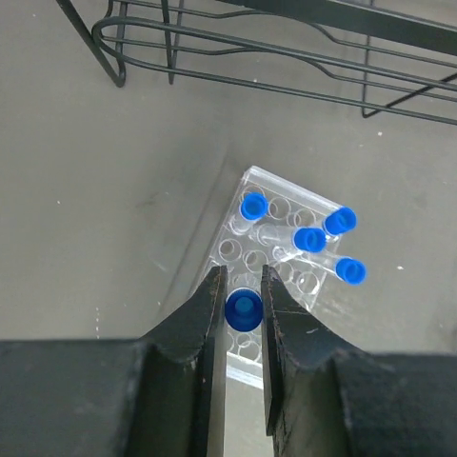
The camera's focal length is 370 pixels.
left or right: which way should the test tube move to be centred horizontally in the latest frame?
left
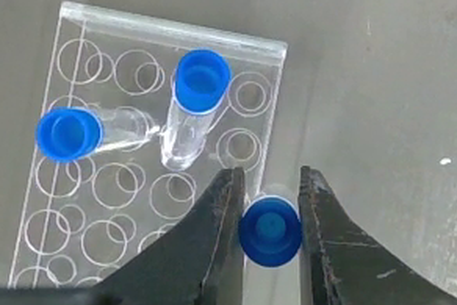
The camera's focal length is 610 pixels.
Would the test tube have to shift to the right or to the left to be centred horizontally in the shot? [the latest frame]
right
